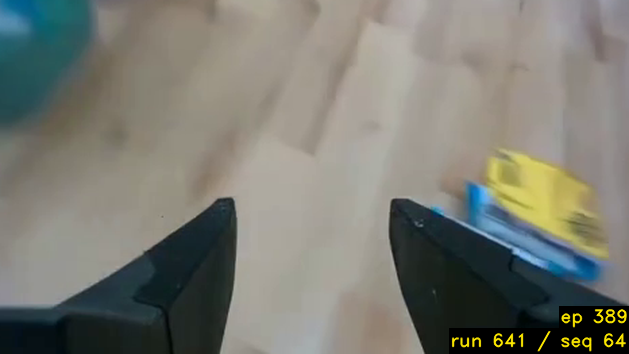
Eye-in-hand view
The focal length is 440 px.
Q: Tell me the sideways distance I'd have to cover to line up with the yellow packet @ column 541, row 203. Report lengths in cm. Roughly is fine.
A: Right 17 centimetres
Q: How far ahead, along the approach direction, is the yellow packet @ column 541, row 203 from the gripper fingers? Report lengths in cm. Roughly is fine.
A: 17 centimetres
